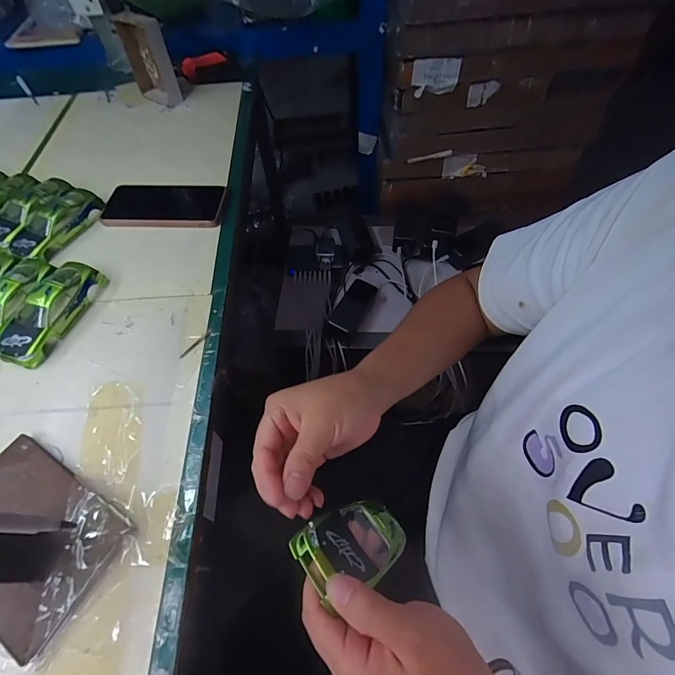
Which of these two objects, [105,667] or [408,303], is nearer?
[105,667]

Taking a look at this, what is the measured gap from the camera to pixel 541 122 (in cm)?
80.2

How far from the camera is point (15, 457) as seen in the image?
0.327 meters

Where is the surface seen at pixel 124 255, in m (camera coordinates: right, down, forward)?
(-0.271, -0.105, 0.467)

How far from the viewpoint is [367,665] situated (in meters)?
0.185

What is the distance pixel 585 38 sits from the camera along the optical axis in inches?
26.24

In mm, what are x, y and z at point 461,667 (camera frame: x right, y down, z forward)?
(62, 166, 185)

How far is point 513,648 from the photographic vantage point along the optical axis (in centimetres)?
33.1

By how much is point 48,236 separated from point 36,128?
0.394 meters

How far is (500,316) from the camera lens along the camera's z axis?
350 mm

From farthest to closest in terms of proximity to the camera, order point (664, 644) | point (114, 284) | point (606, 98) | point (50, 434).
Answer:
point (606, 98) > point (114, 284) > point (50, 434) > point (664, 644)

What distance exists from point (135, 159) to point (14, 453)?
0.475 meters

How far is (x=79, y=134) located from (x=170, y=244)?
0.339 metres

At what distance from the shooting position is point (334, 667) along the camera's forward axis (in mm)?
188

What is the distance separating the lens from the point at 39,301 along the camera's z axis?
1.288ft

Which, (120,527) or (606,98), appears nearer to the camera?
(120,527)

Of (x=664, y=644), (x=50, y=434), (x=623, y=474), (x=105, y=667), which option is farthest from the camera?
(x=50, y=434)

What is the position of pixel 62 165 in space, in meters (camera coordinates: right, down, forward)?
(-0.416, -0.260, 0.554)

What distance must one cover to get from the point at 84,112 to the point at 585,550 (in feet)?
3.007

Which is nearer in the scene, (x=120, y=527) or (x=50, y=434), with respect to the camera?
(x=120, y=527)

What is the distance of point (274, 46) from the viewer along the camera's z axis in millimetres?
749

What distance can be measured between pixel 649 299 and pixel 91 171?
699mm

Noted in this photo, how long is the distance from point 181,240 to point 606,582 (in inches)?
20.67
